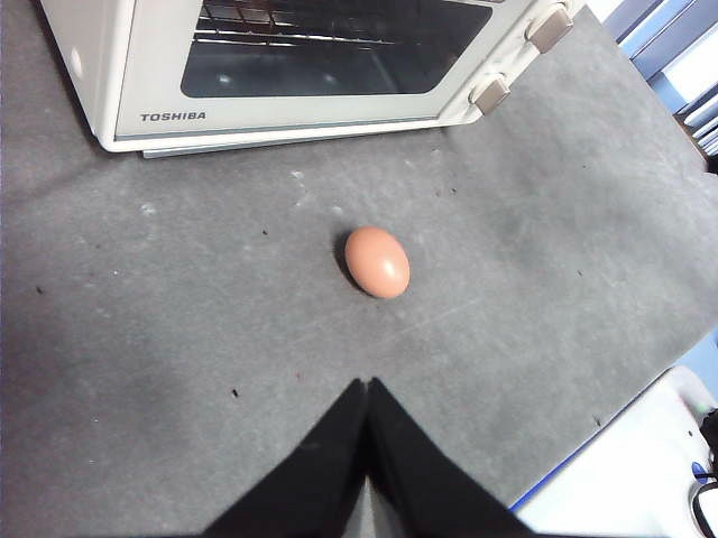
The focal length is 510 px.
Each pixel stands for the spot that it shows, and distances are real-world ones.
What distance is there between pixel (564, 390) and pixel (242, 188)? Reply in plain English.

Measured point to point, pixel (564, 390) and pixel (242, 188) are 32.4 cm apart.

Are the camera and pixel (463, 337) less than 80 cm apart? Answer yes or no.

yes

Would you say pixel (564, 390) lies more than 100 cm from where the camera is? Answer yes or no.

no

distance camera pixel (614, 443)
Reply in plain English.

Seen from the camera, pixel (614, 443) lies at a depth of 44.7 cm.

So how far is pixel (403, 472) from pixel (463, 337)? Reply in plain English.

The distance from pixel (403, 472) to pixel (463, 337) is 35.6 cm.

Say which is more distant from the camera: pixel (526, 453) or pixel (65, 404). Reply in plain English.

Between pixel (526, 453) and pixel (65, 404), the greater distance from the camera belongs to pixel (526, 453).

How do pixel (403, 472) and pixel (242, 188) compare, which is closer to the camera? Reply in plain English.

Measured from the camera, the closer of pixel (403, 472) and pixel (242, 188) is pixel (403, 472).

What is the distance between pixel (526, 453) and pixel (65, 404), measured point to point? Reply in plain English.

distance from pixel (526, 453) to pixel (65, 404) is roughly 31.9 cm

